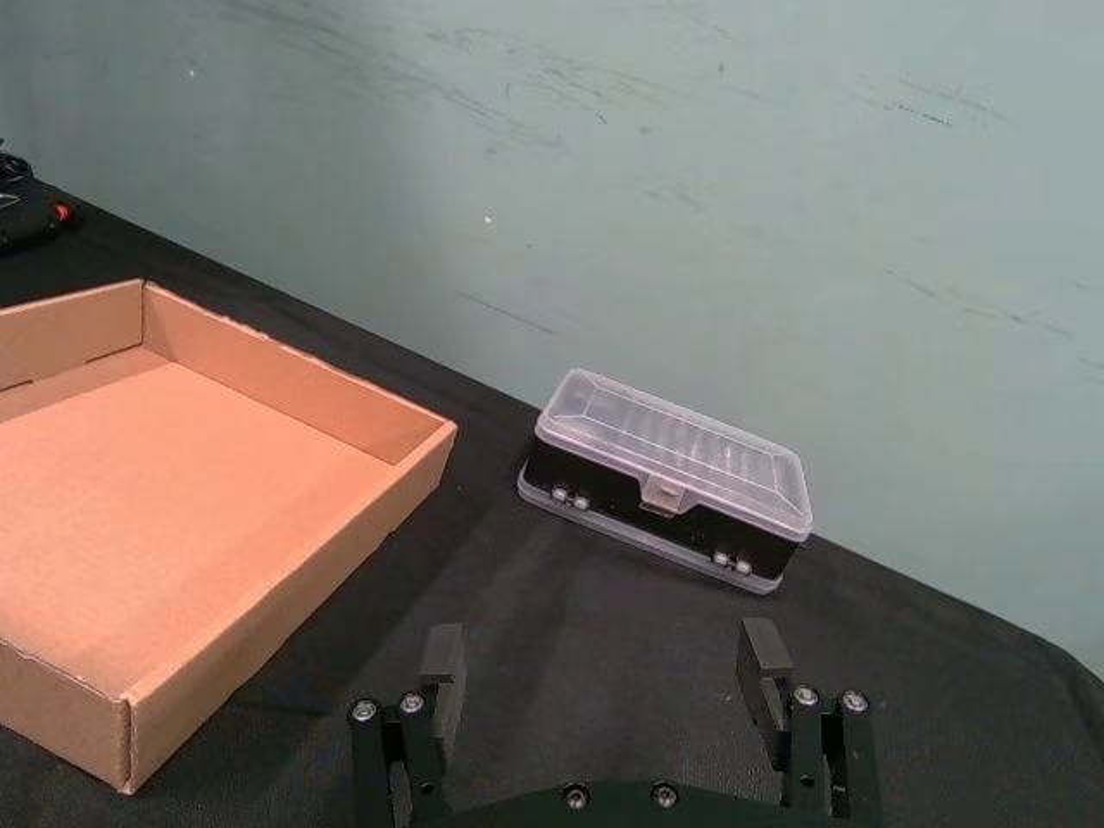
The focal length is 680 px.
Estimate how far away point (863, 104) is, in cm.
57.2
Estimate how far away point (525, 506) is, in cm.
37.4
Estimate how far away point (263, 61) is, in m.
0.747
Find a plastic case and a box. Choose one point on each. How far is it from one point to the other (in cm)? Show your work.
Plastic case: pixel (642, 470), depth ≈ 35.3 cm
Box: pixel (200, 478), depth ≈ 31.0 cm
Difference across the image ≈ 20.8 cm
Depth difference = 35.3 - 31.0 = 4.3 cm
Distance = √(difference across the image² + depth difference²) = √(20.8² + 4.3²) = 21.2 cm
